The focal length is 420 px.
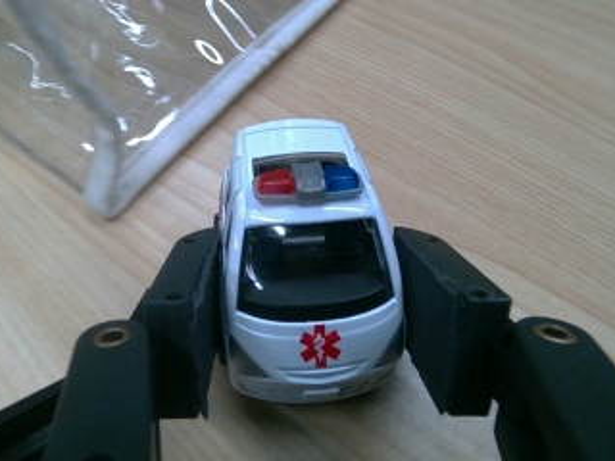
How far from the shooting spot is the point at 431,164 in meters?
0.152

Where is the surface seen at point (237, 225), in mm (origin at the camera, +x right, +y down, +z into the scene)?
(-14, -1, 80)

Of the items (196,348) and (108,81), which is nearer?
(196,348)

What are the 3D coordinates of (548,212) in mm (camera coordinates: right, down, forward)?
(80, -6, 146)

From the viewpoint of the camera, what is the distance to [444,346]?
74mm

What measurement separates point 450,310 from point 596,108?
15.6cm

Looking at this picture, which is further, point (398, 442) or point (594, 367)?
point (398, 442)

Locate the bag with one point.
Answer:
(102,87)

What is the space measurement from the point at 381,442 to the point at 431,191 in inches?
3.21

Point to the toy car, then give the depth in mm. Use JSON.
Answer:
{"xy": [308, 279], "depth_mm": 79}

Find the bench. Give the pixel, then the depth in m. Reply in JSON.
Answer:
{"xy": [537, 125], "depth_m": 0.170}

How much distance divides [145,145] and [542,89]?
0.536 feet

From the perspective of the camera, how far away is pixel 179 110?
0.154 m

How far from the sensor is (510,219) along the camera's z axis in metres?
0.142

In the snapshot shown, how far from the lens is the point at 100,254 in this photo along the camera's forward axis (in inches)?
4.64

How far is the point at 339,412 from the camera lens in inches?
4.04

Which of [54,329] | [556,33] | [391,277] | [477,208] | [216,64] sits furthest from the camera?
[556,33]

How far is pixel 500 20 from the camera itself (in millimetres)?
212

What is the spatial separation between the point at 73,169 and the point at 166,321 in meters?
0.095

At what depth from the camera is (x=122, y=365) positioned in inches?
2.23
